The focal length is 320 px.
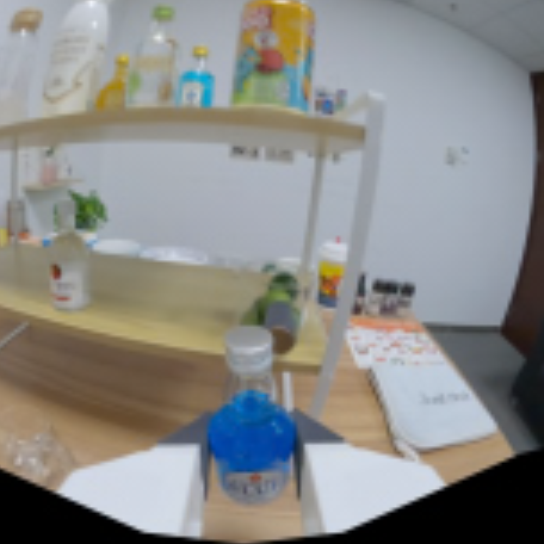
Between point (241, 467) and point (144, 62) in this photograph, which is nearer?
point (241, 467)

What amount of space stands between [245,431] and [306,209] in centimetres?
199.1

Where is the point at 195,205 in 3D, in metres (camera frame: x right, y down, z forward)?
(-0.506, -0.440, 1.999)

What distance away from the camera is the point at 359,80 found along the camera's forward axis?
5.708 ft

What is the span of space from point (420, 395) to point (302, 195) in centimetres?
172.5

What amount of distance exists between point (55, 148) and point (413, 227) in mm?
2277

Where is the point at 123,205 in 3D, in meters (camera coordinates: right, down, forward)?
(-1.033, -0.464, 1.983)

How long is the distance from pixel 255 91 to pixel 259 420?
18.1cm

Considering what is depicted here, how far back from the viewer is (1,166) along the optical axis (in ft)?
3.054

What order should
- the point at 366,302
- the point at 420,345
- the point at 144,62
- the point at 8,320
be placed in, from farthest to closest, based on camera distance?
the point at 366,302 > the point at 420,345 > the point at 8,320 > the point at 144,62

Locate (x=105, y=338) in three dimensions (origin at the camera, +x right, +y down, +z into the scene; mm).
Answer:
(-132, 55, 223)

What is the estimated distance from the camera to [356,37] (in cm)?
163.1

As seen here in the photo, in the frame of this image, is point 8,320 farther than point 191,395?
Yes

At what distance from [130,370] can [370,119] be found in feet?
1.422

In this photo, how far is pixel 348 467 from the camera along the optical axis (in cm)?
7.8

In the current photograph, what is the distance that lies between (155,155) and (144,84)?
1.947 m

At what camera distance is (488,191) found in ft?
6.484

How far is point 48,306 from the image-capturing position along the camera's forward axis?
239 millimetres

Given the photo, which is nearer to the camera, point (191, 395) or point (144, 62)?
point (144, 62)

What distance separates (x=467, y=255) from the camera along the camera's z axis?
213.9 cm

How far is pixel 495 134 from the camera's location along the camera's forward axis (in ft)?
5.992

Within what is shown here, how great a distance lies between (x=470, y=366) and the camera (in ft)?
6.019

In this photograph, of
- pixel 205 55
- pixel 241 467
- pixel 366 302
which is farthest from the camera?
pixel 366 302
